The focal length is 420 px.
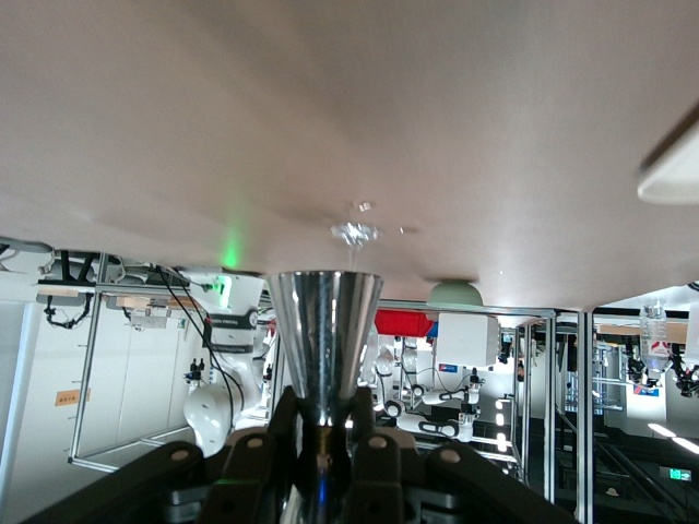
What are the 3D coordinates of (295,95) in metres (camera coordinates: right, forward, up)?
(-0.031, 0.225, 0.091)

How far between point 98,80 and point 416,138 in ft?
0.594

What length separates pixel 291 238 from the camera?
61.6 cm

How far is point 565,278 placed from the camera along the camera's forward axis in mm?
827

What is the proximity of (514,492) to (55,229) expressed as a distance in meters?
0.780

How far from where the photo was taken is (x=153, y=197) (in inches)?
17.42

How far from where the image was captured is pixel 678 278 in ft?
2.406

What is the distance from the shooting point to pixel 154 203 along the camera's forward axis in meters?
0.474

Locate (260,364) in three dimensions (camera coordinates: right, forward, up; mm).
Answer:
(-252, 1154, -266)

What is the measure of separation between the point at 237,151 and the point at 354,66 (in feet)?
0.456

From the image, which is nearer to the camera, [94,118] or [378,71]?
[378,71]

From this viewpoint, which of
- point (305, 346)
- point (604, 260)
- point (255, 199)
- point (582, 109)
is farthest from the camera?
point (604, 260)

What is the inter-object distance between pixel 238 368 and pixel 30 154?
0.831 m

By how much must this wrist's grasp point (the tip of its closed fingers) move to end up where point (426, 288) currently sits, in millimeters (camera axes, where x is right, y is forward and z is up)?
(223, 1064, -2)

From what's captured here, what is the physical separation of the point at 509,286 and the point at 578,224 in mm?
605

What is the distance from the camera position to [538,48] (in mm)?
175

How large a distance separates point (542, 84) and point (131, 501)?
22.4 centimetres

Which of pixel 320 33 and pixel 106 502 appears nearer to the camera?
pixel 106 502

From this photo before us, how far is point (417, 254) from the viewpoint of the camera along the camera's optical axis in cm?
67.9

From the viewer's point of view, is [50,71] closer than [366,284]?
No

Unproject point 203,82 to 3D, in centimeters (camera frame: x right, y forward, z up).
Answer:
(-7.7, 21.8, 9.6)

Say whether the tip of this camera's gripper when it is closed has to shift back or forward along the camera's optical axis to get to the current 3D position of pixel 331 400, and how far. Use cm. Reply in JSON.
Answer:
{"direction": "back", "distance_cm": 2.8}

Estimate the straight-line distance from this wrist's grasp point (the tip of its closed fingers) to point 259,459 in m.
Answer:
0.058

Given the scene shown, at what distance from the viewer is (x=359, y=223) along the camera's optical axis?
49.7 cm

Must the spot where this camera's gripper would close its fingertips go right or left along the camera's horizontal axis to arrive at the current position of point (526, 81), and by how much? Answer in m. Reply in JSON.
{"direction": "right", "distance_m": 0.092}

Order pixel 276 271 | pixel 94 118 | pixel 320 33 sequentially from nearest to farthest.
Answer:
pixel 320 33, pixel 94 118, pixel 276 271

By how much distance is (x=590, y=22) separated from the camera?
158 mm
